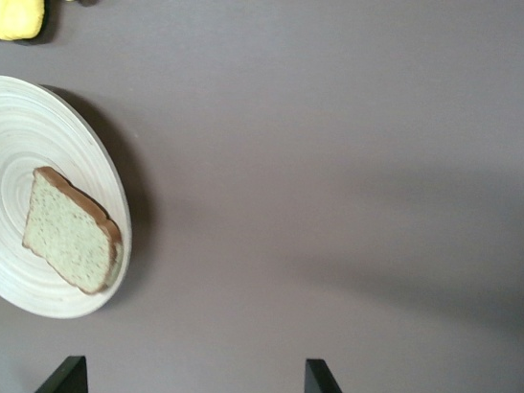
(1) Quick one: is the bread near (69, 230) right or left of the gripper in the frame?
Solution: left
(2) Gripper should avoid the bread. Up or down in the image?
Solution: down
